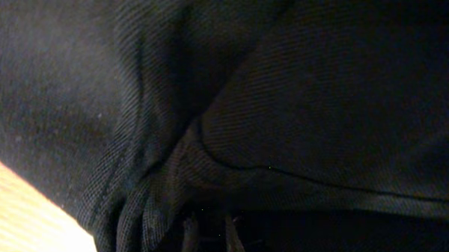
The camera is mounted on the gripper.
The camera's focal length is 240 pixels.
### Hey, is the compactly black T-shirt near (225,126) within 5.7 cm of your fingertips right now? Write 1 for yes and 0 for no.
1

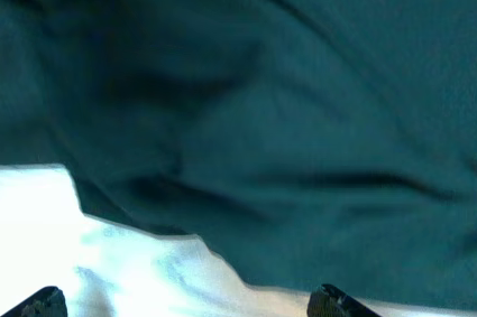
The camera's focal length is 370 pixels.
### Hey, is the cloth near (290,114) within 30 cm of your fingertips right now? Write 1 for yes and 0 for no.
1

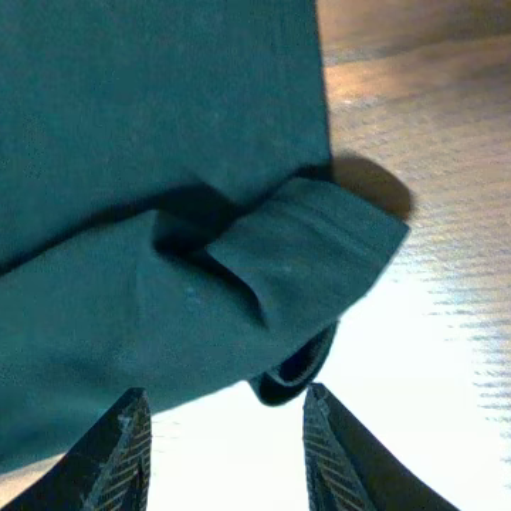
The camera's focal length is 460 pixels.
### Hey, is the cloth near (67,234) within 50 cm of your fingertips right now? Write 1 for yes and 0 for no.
1

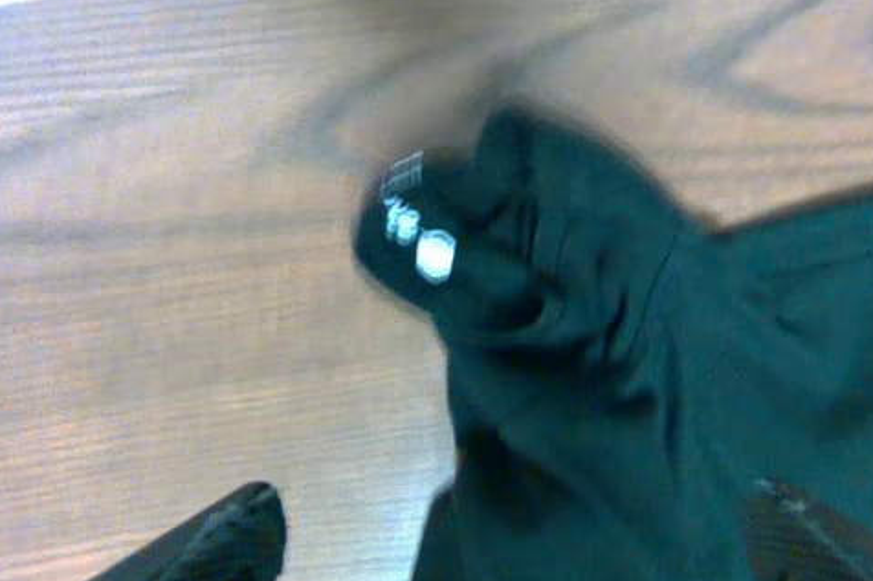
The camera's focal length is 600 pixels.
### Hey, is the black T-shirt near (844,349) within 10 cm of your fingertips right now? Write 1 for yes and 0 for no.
0

